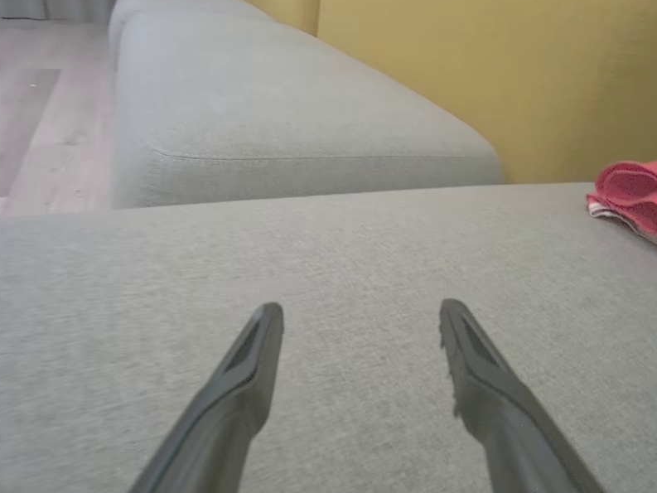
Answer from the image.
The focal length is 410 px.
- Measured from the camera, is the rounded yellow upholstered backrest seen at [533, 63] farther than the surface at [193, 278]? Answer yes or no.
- yes
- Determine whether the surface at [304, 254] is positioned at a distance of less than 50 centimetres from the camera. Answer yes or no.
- yes
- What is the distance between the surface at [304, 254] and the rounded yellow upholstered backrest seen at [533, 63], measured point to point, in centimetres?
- ~60.7 centimetres
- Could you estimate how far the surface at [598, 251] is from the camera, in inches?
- ~11.4 inches
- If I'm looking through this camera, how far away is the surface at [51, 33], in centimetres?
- ~255.0 centimetres
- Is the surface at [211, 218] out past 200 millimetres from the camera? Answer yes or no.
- yes
